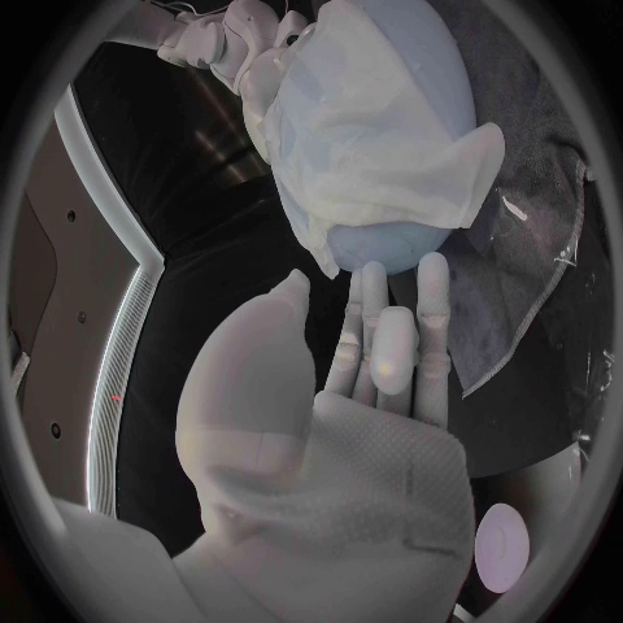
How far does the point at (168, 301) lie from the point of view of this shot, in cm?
104 cm
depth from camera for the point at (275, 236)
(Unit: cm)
99 cm
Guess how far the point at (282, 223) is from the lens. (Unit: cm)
102 cm
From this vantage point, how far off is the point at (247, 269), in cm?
94 cm
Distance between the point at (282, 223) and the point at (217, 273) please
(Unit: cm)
48 cm
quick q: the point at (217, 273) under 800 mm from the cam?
no
